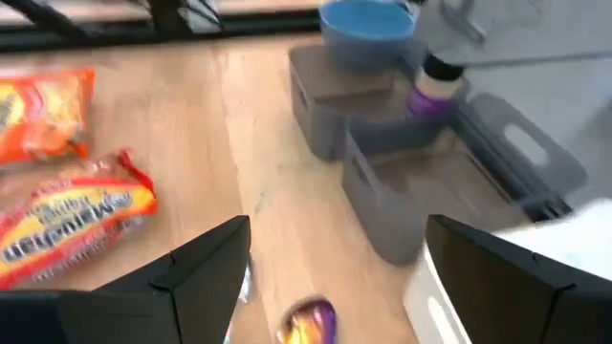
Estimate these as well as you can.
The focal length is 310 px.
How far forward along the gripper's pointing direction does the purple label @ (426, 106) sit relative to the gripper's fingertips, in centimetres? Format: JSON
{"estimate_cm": 26.6}
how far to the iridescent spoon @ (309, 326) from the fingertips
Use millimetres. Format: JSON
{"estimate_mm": 167}
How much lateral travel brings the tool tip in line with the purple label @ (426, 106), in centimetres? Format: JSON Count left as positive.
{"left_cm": -12.6}
